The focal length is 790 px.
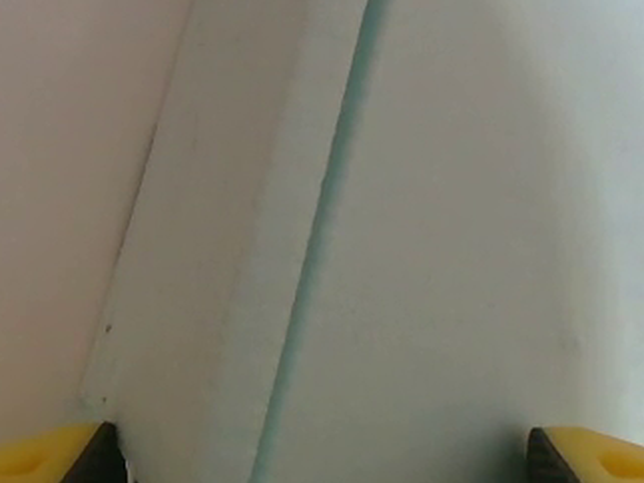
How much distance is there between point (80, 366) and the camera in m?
0.107

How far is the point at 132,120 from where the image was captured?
10.5 centimetres

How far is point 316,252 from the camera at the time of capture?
7.8 cm

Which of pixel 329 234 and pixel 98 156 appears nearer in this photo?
pixel 329 234

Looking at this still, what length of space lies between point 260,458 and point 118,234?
1.67 inches

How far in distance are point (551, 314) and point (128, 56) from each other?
6.3cm

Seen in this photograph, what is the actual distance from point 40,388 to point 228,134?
1.79 inches

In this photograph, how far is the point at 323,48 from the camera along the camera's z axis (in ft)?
0.248

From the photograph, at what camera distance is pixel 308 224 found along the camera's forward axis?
0.077 metres

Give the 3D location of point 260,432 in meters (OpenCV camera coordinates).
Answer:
(-0.006, 0.018, 0.077)

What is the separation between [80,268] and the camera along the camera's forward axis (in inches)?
4.12

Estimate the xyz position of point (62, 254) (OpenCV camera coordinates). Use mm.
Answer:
(-34, 2, 103)

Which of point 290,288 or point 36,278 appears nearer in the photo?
point 290,288

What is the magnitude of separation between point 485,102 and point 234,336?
0.037m

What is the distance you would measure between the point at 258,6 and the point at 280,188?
2.3 centimetres

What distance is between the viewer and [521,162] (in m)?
0.089

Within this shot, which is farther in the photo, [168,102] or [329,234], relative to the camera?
[168,102]

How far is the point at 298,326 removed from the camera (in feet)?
0.255

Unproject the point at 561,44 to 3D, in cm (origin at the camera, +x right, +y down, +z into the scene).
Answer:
(2.8, -2.3, 9.0)

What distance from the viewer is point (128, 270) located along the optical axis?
0.101m

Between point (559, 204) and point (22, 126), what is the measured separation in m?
0.067
